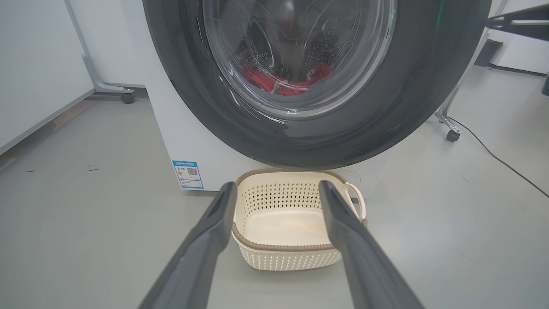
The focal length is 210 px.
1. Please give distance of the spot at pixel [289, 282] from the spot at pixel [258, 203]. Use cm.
17.2 cm
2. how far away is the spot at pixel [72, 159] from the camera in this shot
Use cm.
59.5 cm
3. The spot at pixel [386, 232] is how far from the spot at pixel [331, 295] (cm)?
22.0 cm
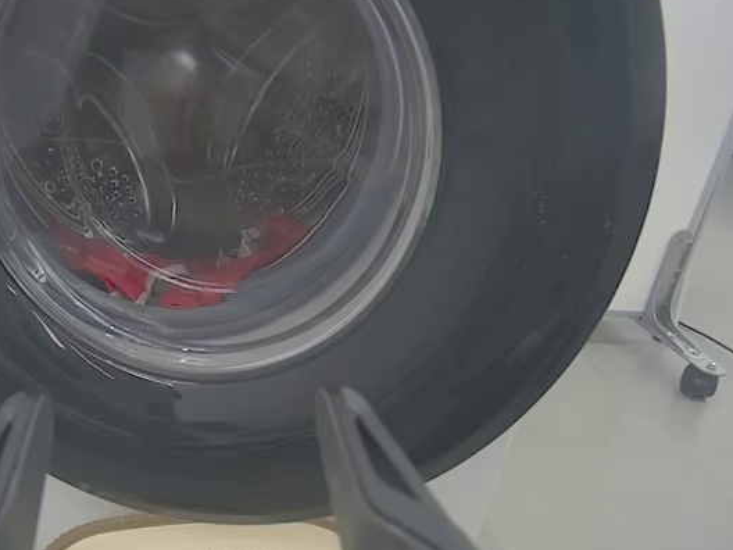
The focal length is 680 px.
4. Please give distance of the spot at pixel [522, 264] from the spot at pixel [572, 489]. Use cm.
52.2 cm
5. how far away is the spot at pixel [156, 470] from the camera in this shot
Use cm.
36.8 cm
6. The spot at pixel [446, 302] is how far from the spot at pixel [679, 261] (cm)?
87.3 cm
